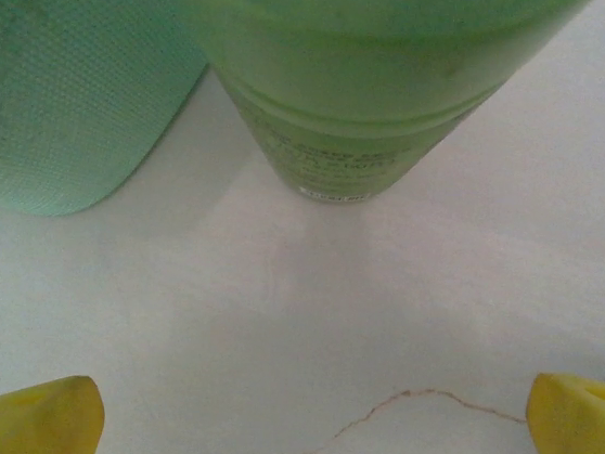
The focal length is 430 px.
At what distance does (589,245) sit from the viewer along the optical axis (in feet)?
0.43

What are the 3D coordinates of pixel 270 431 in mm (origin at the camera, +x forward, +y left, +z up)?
(134, 10, -65)

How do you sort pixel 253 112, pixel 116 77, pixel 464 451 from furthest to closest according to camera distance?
pixel 464 451 > pixel 116 77 > pixel 253 112

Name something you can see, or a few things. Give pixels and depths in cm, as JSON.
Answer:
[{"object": "mint-green pouch", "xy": [56, 88], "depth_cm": 8.8}]

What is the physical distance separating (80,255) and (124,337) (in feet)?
0.10

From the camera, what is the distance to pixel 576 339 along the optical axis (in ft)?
0.43

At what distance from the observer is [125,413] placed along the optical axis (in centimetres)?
13.7

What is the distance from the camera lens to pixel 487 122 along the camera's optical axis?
13.6cm

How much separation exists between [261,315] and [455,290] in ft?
0.20

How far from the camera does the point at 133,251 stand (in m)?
0.14

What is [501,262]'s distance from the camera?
0.437 ft

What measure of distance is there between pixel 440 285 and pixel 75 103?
112 mm

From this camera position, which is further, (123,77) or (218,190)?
(218,190)

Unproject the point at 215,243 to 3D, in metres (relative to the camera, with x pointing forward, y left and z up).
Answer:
(0.138, 0.028, -0.005)

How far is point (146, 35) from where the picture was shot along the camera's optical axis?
0.10 metres

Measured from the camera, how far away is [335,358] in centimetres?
13.4

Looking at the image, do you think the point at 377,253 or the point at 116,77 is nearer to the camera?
the point at 116,77
